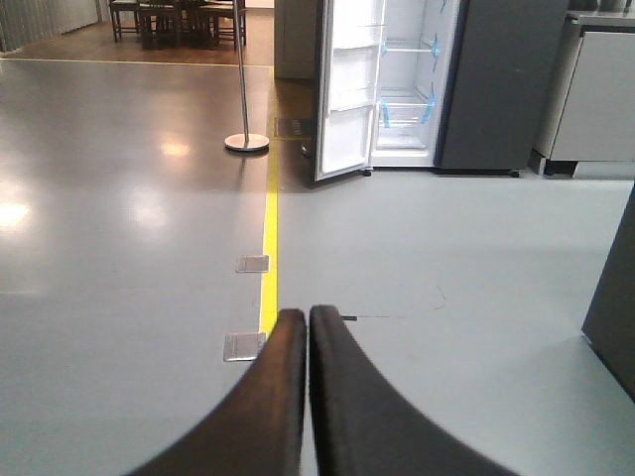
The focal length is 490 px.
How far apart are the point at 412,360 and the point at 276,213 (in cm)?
98.1

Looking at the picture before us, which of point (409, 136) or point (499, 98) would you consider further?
point (409, 136)

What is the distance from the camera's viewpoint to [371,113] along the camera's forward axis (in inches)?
94.56

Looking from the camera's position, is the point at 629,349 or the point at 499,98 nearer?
the point at 629,349

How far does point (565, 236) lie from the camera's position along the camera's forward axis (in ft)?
6.656

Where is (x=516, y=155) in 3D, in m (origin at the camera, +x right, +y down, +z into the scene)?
(1.104, -0.324, 2.578)

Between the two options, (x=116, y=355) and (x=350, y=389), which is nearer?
(x=350, y=389)

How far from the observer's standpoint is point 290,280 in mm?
1709

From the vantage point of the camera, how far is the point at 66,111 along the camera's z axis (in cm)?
355.7

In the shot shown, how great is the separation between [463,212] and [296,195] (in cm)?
77.1

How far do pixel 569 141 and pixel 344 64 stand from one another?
4.215 feet

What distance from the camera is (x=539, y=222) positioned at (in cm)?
213.7

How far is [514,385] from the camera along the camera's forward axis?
1.311 metres

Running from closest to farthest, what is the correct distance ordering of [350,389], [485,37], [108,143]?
[350,389]
[485,37]
[108,143]

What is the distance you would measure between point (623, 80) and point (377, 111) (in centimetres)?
121.2

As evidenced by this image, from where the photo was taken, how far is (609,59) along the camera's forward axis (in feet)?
7.748

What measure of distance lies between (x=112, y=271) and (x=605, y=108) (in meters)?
2.427

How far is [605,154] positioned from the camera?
2603 mm

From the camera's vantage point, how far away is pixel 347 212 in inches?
85.92

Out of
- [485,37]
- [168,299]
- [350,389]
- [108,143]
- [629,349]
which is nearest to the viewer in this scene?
[350,389]

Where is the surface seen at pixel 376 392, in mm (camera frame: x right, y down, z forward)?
(12, 29, 81)

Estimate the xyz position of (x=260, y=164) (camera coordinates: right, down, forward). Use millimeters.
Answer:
(-247, -292, 2695)

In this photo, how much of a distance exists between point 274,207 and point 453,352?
42.01 inches
